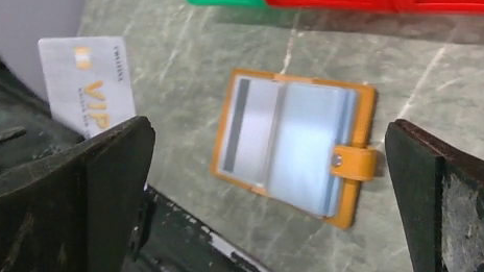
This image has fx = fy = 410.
Prompt: Does the card holder @ <293, 132> measure less than 2 inches from side to side? Reply YES or NO.
Response: NO.

Prompt: need distance the thin credit card @ <87, 75> to the card holder @ <293, 132>
Response: 6.5 inches or so.

Prompt: Which of the card holder @ <293, 132> or the thin credit card @ <87, 75> is the shorter distance from the camera?
Response: It's the thin credit card.

